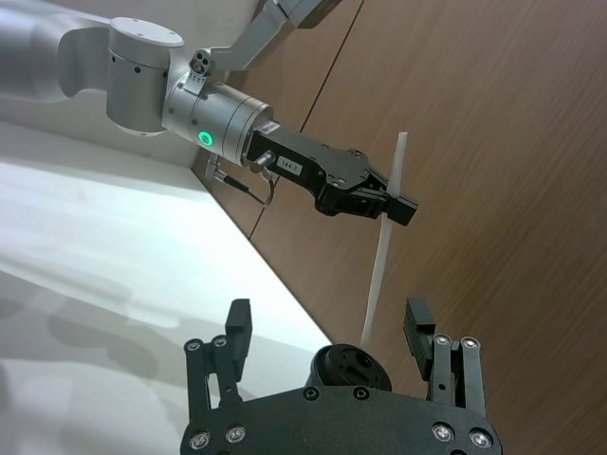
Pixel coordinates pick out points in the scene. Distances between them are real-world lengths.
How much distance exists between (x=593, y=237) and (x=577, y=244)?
0.048ft

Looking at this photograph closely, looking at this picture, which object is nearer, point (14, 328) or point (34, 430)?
point (34, 430)

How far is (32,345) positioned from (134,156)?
642 mm

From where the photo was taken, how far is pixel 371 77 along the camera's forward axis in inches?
23.56

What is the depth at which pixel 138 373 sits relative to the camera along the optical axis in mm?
378

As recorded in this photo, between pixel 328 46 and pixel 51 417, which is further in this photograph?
pixel 328 46

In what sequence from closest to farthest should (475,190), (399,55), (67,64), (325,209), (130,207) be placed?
1. (325,209)
2. (67,64)
3. (475,190)
4. (399,55)
5. (130,207)

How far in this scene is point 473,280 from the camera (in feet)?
1.460

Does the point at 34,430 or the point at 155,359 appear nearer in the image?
the point at 34,430

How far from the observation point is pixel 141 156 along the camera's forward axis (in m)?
0.930

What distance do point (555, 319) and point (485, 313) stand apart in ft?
0.231

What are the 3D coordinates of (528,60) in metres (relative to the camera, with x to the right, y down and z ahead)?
(0.258, -0.194, 0.426)

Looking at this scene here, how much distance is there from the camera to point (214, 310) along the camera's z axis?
523mm

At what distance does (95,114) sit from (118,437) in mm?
749

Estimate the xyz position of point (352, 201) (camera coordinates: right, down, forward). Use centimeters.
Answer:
(3.5, -2.0, 28.1)

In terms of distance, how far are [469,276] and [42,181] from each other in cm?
67.6

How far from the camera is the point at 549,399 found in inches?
14.74

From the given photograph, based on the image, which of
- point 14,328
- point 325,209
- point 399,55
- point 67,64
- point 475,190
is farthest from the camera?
point 399,55

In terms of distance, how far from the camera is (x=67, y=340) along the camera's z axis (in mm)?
375

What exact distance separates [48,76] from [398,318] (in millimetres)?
467

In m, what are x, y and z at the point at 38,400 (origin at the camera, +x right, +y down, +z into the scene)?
(-0.226, 0.146, 0.312)

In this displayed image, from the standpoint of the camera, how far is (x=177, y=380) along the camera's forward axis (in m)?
0.390

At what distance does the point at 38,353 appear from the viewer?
34.8 cm
